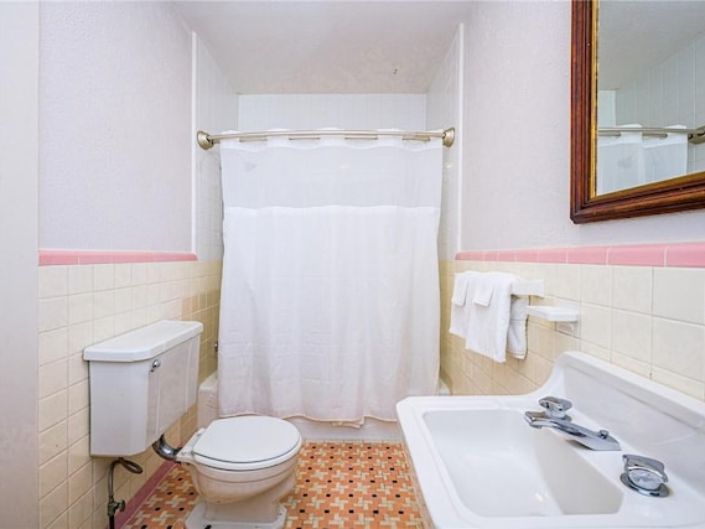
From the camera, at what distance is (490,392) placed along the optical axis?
142 centimetres

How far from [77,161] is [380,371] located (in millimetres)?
1598

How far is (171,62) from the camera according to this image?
176 centimetres

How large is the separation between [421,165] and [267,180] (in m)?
0.85

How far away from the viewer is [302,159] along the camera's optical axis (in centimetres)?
196

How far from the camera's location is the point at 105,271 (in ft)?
4.29

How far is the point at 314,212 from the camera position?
1957mm

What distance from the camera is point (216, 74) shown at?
2.23 m

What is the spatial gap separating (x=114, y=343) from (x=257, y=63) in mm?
1770

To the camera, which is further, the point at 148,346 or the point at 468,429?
the point at 148,346

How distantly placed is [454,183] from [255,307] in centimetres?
128

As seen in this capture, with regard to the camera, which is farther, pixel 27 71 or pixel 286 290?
pixel 286 290

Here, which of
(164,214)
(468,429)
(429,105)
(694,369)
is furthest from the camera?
(429,105)

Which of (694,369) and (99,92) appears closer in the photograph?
(694,369)

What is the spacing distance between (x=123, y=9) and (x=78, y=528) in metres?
1.85

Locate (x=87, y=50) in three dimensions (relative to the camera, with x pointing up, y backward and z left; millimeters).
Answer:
(717, -1230, 885)

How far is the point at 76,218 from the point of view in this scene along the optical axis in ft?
3.91

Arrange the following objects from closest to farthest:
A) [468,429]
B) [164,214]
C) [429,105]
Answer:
[468,429] < [164,214] < [429,105]

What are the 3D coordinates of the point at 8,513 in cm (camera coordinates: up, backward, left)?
(-65, -96, 89)

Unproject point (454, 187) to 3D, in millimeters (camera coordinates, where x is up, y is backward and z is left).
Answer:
(422, -1967, -559)

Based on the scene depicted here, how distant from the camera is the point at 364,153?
1963mm

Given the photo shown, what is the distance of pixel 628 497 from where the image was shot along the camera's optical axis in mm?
542

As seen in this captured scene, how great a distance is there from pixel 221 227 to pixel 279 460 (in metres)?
1.58
